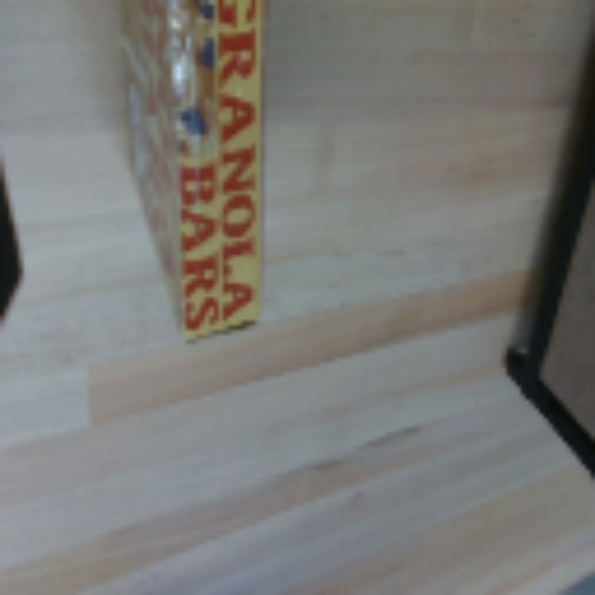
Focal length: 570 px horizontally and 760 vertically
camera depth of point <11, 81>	0.291 m
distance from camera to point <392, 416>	0.513 m
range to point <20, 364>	0.346 m
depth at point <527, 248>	0.514 m
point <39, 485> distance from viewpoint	0.381 m
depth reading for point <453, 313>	0.500 m
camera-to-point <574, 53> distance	0.455 m
